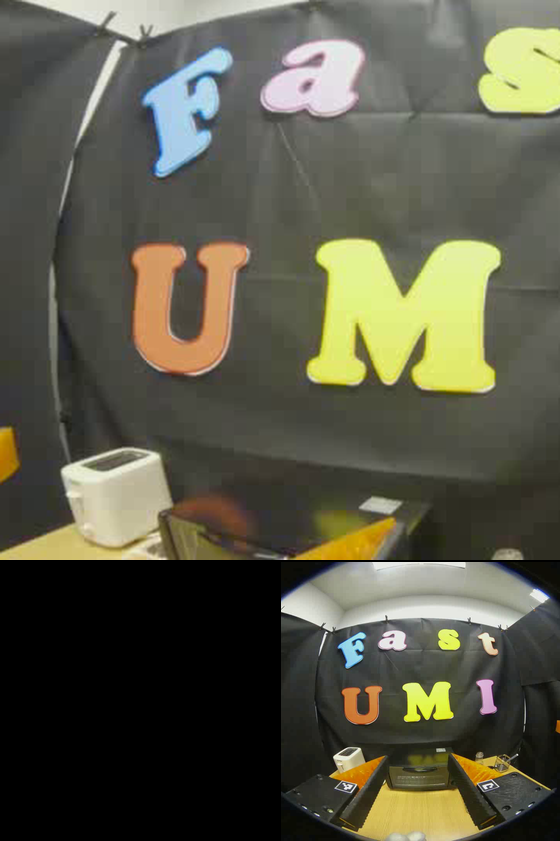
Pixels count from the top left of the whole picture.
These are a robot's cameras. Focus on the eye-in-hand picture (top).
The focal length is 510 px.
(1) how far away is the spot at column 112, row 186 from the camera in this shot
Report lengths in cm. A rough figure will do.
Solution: around 130 cm
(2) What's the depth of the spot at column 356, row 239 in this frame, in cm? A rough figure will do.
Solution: around 94 cm
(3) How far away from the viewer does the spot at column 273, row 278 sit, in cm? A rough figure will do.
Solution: around 101 cm
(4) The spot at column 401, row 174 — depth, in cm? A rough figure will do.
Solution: around 93 cm
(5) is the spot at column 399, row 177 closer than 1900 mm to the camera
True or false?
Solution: true
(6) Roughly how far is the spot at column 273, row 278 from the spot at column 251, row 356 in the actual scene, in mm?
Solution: around 179 mm
